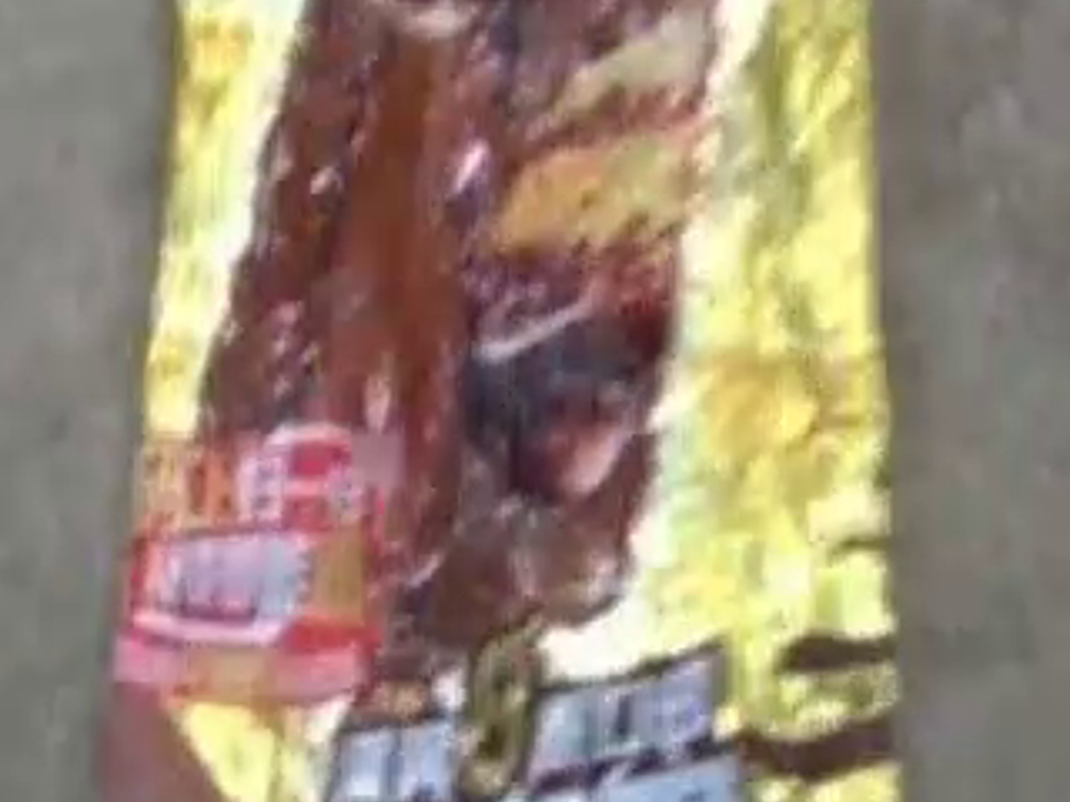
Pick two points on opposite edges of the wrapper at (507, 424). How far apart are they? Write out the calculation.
Actual span ≈ 7.3 cm
Endpoints: (145, 424), (884, 424)
Span in the image = 884 - 145 = 739 px
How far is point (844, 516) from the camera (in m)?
0.158
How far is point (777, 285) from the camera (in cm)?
16.2
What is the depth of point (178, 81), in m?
0.173
